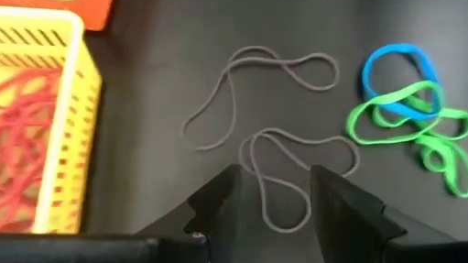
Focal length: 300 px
TCP correction for the yellow basket at (12, 39): Left: 15 centimetres, up: 4 centimetres
TCP advance needed to reach the yellow basket at (12, 39): 8 centimetres
